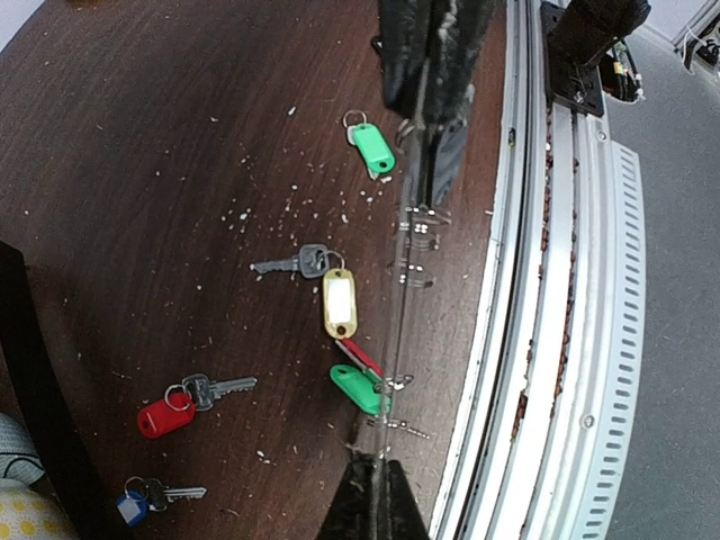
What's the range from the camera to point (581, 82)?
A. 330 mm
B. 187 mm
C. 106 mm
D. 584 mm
A
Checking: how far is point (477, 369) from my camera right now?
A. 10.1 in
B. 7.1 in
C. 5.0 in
A
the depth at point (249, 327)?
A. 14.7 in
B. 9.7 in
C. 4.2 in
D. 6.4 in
B
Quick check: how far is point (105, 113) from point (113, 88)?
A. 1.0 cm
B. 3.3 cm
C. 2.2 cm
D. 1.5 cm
B
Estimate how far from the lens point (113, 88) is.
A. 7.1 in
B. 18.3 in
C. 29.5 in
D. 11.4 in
D
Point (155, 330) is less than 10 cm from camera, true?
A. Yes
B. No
B
